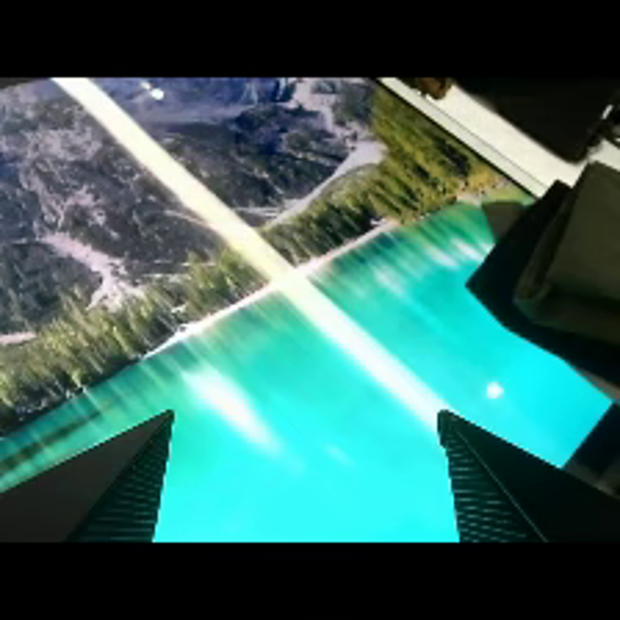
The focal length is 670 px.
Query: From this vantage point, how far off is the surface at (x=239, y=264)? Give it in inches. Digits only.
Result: 29.3
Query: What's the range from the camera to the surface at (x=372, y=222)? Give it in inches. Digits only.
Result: 33.0
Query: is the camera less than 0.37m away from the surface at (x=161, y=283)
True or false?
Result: False.
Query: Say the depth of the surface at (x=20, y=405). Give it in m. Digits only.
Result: 0.578
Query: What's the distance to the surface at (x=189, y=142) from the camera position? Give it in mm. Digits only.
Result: 866
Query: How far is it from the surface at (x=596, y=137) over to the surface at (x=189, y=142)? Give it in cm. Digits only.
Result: 62.9
